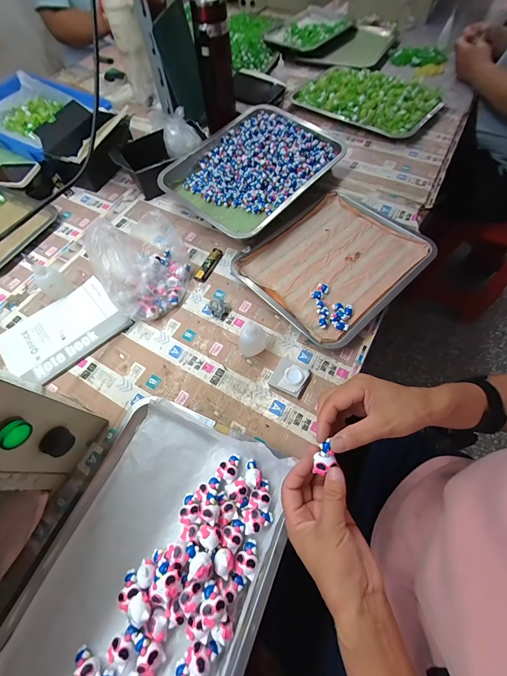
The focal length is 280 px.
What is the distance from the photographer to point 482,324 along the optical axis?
1.138 m

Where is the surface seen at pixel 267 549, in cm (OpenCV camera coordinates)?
(1.7, 24.6, 32.2)

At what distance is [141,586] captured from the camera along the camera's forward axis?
0.992ft

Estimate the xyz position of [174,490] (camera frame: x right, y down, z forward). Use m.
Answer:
(-0.103, 0.200, 0.363)

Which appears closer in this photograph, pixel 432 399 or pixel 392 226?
pixel 432 399

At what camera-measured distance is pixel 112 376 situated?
0.445 metres

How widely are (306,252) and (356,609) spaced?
1.634 ft

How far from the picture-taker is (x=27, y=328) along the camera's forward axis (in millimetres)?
482

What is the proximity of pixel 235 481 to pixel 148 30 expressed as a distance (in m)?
0.757

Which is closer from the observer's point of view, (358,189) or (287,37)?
(358,189)

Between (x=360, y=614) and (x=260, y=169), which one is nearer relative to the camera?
(x=360, y=614)

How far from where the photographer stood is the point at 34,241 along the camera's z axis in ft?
1.929

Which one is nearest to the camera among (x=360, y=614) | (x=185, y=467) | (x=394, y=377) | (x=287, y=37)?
(x=360, y=614)

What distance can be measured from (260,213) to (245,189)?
0.065m

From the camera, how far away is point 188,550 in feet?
1.011

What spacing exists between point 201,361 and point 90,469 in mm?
212

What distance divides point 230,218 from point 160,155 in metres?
0.237

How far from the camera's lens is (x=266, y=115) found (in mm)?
610

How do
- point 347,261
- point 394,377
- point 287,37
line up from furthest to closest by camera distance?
point 394,377 → point 287,37 → point 347,261

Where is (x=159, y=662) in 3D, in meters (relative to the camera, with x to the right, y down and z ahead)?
(-0.096, 0.331, 0.283)

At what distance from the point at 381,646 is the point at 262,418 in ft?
0.789

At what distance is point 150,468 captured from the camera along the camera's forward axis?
376mm

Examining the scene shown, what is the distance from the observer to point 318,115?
2.135ft
